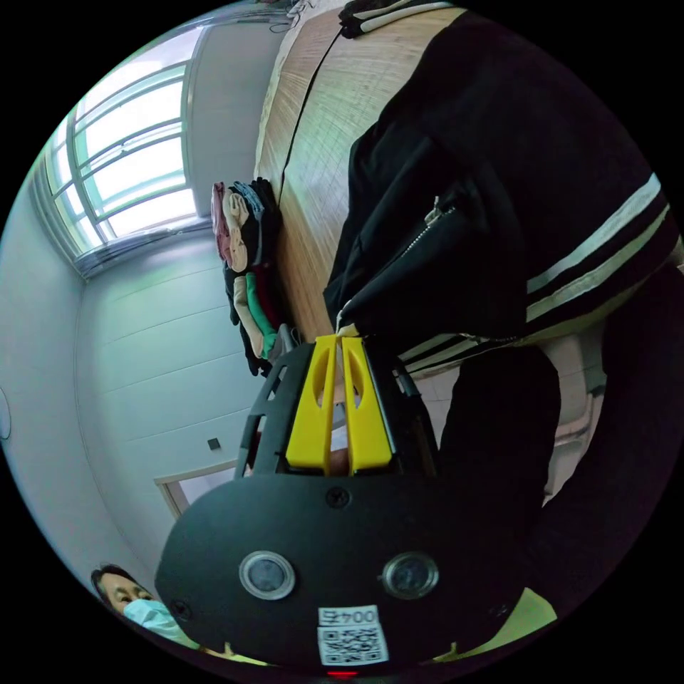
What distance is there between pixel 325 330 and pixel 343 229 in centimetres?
35.2

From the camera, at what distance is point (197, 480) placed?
5.252 feet

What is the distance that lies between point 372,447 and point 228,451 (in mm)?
2566

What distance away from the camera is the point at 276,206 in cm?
83.7

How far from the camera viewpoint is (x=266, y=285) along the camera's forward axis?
3.567ft

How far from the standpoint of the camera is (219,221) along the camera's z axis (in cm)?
74.8

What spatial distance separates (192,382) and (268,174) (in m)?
2.263

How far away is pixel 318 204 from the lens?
0.493m

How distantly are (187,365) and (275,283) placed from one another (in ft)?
6.030

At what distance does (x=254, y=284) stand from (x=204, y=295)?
75.26 inches

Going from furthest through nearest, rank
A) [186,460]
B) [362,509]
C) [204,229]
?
[204,229], [186,460], [362,509]

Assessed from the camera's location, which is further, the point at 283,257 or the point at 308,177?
the point at 283,257

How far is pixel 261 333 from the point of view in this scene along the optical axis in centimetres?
103.6

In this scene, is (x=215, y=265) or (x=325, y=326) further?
(x=215, y=265)

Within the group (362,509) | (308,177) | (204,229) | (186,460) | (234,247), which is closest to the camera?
(362,509)

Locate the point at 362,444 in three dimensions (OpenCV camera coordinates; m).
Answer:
(0.006, 0.033, 0.064)

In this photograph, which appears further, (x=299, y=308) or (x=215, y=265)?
(x=215, y=265)

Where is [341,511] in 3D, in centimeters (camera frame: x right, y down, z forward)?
(-0.1, 4.3, 4.2)

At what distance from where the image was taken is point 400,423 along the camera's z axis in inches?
2.78

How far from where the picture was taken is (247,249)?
917mm

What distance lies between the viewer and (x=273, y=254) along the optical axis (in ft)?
3.472

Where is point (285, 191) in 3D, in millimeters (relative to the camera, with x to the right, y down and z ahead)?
(-258, -693, 700)

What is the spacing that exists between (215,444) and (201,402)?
0.525 m
